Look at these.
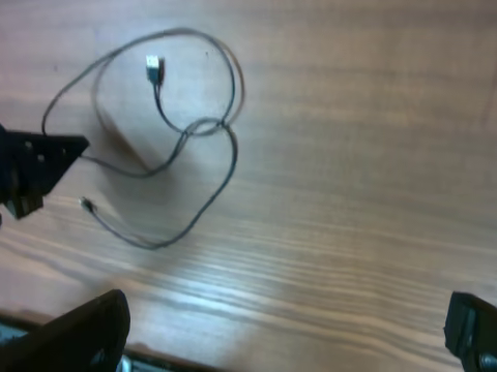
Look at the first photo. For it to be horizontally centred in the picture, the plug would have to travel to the right.
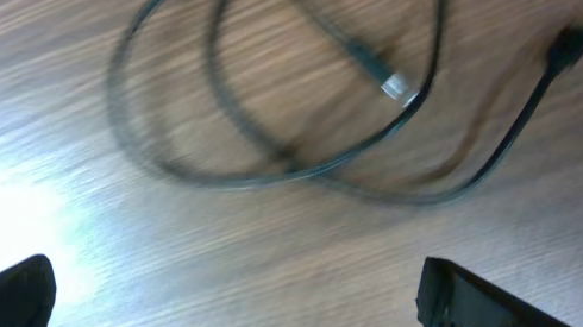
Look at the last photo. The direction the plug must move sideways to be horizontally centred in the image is left.
